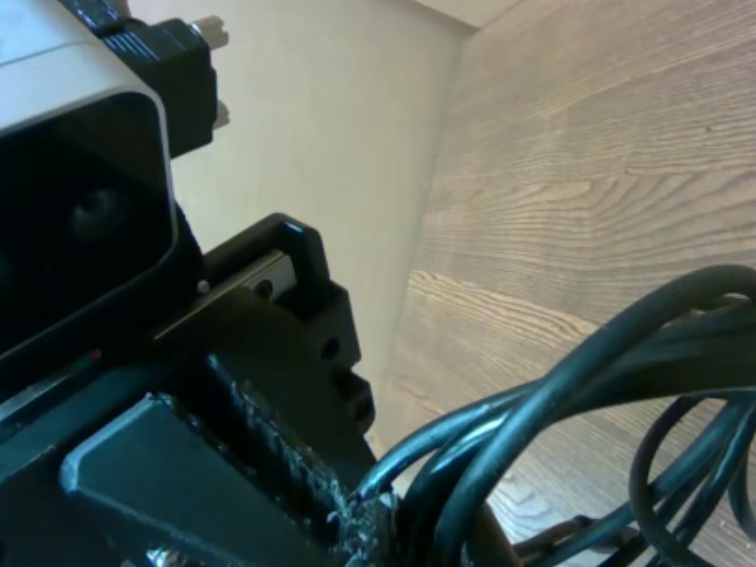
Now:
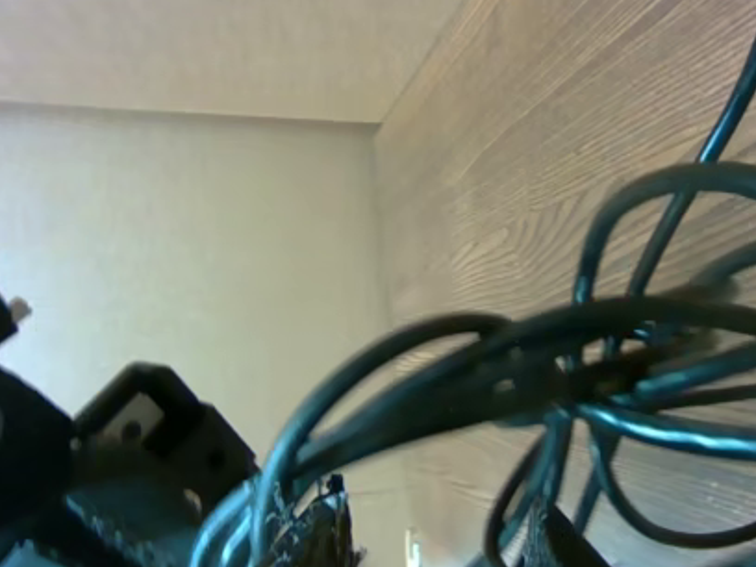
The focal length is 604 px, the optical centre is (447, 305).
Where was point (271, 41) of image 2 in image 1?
out of view
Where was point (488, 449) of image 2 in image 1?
[482, 392]
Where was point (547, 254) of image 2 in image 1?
[628, 224]
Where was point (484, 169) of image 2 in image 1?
[586, 113]
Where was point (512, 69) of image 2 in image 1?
[663, 17]
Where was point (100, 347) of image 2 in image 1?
hidden
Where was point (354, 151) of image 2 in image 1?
[441, 48]
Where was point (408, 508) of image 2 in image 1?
hidden
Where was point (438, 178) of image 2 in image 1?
[526, 106]
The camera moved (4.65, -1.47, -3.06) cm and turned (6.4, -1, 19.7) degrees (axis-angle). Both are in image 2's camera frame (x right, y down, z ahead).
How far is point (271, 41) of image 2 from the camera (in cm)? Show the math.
Match in image 1: out of view, so can't triangulate
Depth by eye ≈ 70.0 cm
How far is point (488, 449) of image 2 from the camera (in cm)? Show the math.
Match in image 1: (482, 392)
Lens distortion: small
With the camera's turn undone = (482, 392) rotated by (-6.4, 1, -19.7) degrees = (533, 442)
Parallax in x = 533 - 488 = 45 px
Pixels from centre = 533 - 447 = 86 px
Depth = (focal length × move right - pixels from centre × move ahead) / parallax = (604 × 4.65 - 86 × (-3.06)) / 45 = (2808.6 - (-263.16)) / 45 = 3071.76 / 45 = 68.3 cm
